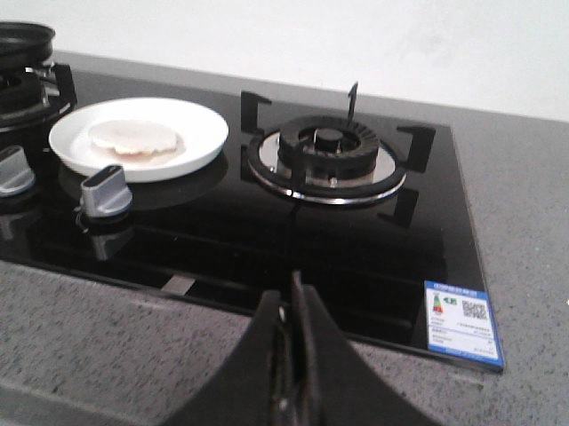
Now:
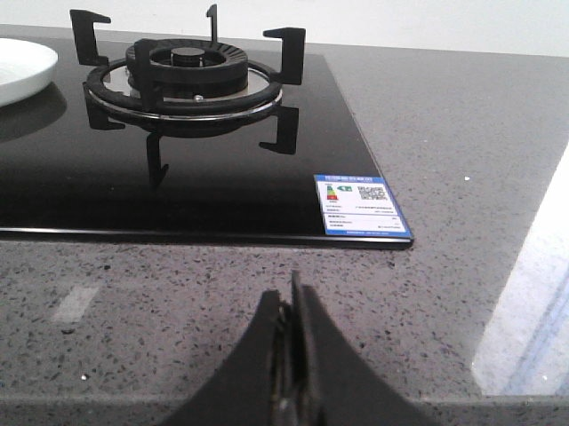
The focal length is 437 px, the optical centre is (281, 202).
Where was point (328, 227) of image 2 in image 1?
[430, 341]
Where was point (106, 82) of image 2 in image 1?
[261, 155]
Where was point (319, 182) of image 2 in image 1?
[428, 290]
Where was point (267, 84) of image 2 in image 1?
[393, 168]
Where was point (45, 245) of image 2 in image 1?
[220, 314]
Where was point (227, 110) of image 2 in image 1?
[356, 196]
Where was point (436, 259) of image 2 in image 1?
[521, 389]
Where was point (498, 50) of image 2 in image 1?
out of view
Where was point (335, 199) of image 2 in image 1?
[440, 311]
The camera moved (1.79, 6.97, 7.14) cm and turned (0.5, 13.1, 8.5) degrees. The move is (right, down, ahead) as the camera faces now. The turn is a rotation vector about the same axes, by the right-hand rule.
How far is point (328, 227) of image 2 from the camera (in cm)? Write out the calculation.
Match in image 1: (430, 341)
Lens distortion: small
Without the rotation = (430, 341) rotated by (-0.5, -13.1, -8.5) degrees = (343, 322)
Disparity in y = 322 − 227 = 95 px
Pixels from centre = 322 − 202 = 120 px
Depth = (focal length × move down − pixels from centre × move ahead) / disparity = (437 × 6.97 − 120 × 7.14) / 95 = (3045.89 − 856.8) / 95 = 2189.09 / 95 = 23.0 cm
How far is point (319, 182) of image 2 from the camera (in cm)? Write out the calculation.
Match in image 1: (428, 290)
Lens distortion: small
Without the rotation = (428, 290) rotated by (-0.5, -13.1, -8.5) degrees = (334, 275)
Disparity in y = 275 − 182 = 93 px
Pixels from centre = 275 − 202 = 73 px
Depth = (focal length × move down − pixels from centre × move ahead) / disparity = (437 × 6.97 − 73 × 7.14) / 93 = (3045.89 − 521.22) / 93 = 2524.67 / 93 = 27.1 cm
